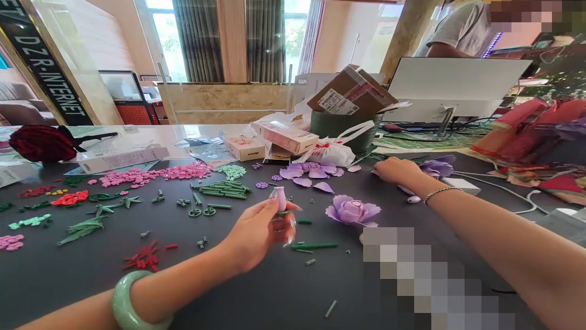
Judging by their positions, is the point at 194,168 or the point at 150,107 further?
the point at 150,107

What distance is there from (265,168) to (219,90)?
2.31 m

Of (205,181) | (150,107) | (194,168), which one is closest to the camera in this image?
(205,181)

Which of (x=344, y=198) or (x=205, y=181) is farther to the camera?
(x=205, y=181)

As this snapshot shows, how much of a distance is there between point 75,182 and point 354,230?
671mm

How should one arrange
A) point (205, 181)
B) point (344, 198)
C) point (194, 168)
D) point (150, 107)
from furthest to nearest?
point (150, 107), point (194, 168), point (205, 181), point (344, 198)

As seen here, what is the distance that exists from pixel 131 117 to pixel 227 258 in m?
4.08

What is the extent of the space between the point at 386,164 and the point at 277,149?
13.14 inches

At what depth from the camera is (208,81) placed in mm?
2287

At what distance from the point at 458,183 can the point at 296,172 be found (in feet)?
1.23

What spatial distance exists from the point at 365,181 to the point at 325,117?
0.37 meters

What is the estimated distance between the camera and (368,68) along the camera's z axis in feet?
10.94

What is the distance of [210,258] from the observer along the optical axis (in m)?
0.17

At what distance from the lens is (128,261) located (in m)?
0.22

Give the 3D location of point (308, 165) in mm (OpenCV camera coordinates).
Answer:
(40, 1, 534)

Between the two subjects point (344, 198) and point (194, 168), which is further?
point (194, 168)

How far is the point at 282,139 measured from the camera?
0.56m

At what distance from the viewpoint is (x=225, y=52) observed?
6.915 feet

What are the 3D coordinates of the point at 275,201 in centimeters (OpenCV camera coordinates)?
(-2.4, 6.4, 24.1)

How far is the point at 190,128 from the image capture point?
7245 mm

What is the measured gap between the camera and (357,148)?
0.71 meters

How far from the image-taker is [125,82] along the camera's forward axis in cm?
265.2

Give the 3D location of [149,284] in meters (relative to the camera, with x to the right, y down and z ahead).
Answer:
(-0.133, 0.149, 0.147)
